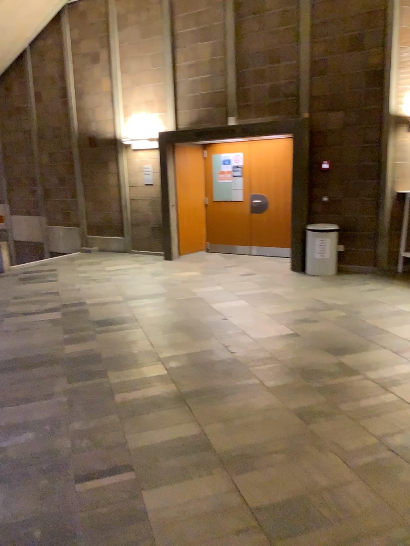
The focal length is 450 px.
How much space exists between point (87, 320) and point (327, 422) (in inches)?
113

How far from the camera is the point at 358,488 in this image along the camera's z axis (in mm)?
2184

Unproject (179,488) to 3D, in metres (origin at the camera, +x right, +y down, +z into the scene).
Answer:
(-0.12, 1.08, 2.22)

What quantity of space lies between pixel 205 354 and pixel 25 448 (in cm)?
165

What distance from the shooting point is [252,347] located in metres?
3.97

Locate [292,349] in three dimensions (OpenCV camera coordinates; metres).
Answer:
(0.76, 0.71, 3.90)

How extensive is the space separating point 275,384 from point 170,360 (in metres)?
0.92

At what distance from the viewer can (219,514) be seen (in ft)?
6.74

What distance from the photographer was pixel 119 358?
3.81 m

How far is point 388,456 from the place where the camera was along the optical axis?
7.97 ft

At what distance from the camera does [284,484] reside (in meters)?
2.23

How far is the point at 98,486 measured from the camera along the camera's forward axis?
7.39ft

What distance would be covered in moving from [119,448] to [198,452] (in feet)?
1.48

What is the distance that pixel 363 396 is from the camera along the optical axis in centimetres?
305

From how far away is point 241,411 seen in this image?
292 centimetres

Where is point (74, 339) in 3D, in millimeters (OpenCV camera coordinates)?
(-1216, 679, 4266)

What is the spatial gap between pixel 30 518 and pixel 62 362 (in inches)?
69.8
